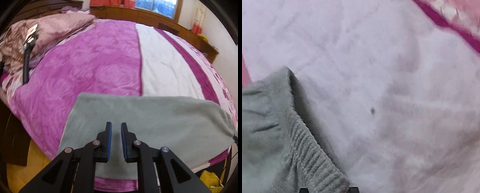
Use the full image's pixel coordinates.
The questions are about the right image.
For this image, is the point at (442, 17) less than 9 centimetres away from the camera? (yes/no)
No.
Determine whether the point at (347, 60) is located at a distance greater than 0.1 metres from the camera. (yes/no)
Yes.
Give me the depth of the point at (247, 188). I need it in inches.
5.6 inches.
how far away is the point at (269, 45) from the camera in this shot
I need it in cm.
24.4 centimetres.
